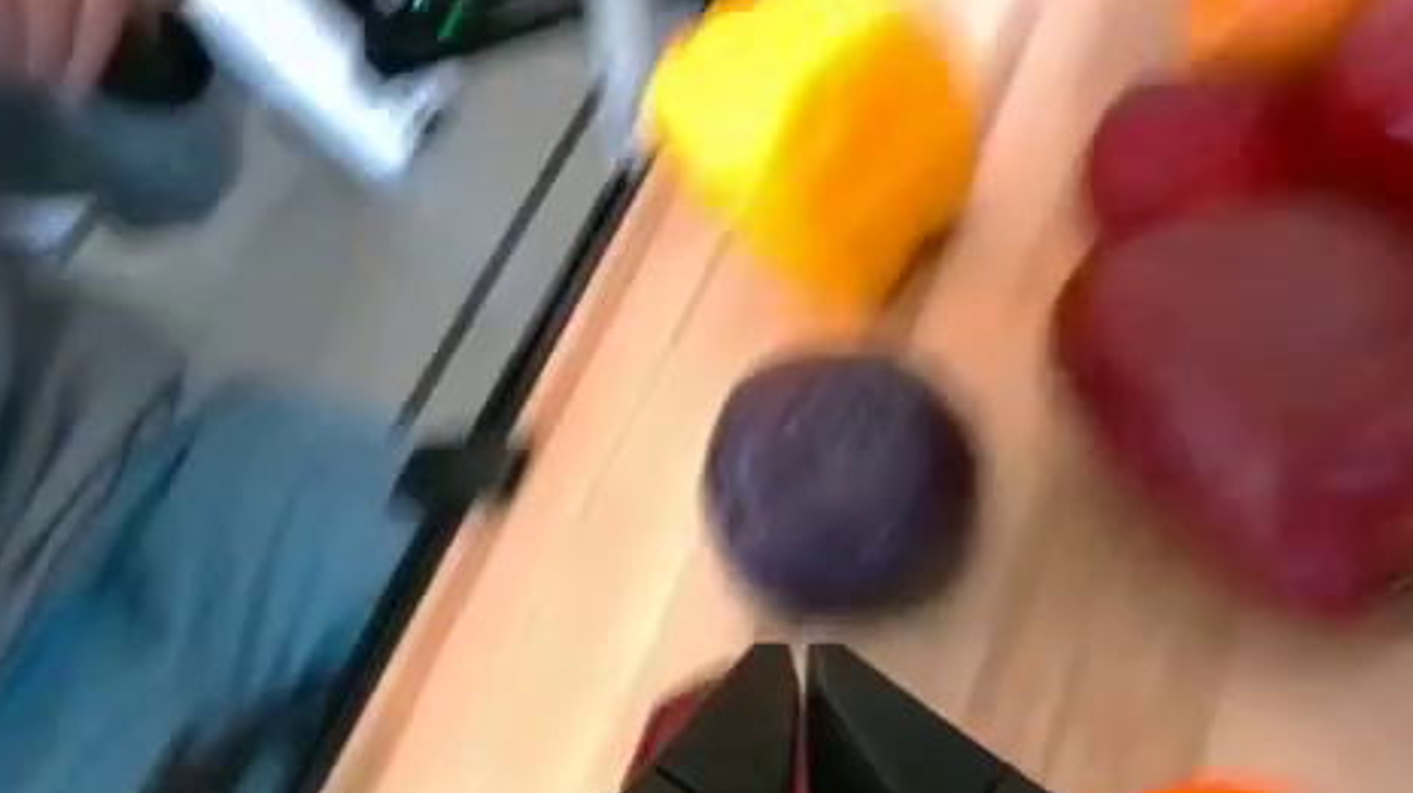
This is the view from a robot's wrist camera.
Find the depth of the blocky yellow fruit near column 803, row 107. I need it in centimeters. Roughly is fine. 22
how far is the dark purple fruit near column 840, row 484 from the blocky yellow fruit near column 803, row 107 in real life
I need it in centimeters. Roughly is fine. 9
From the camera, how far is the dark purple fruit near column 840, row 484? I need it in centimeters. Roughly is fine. 19
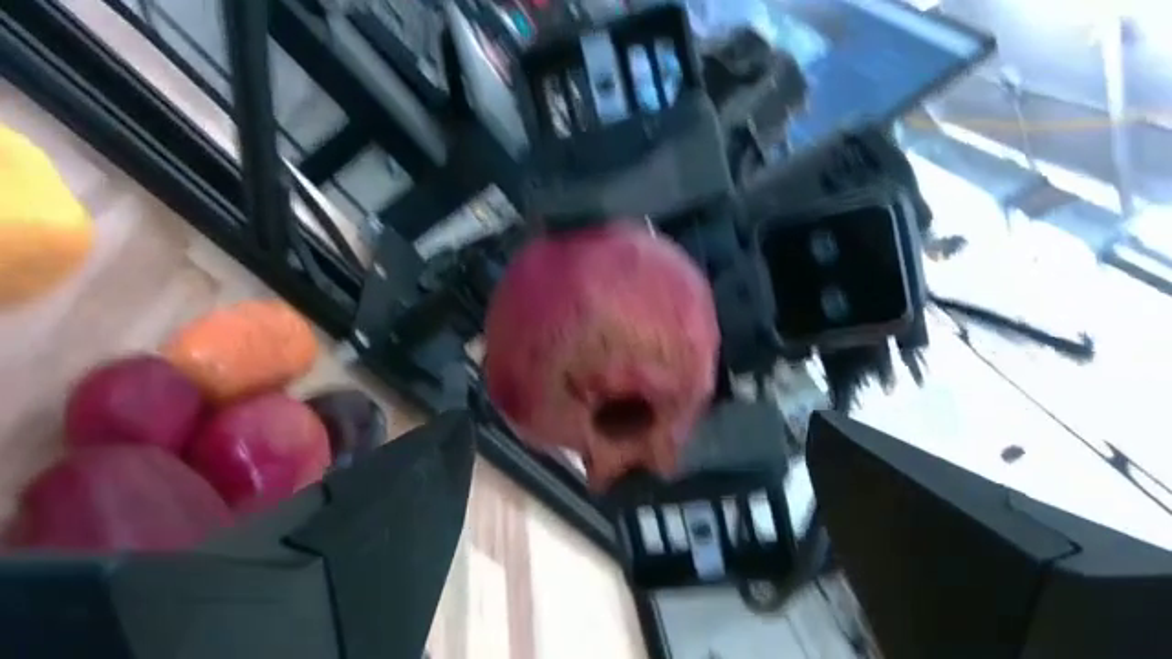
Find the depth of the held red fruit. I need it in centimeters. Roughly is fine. 9
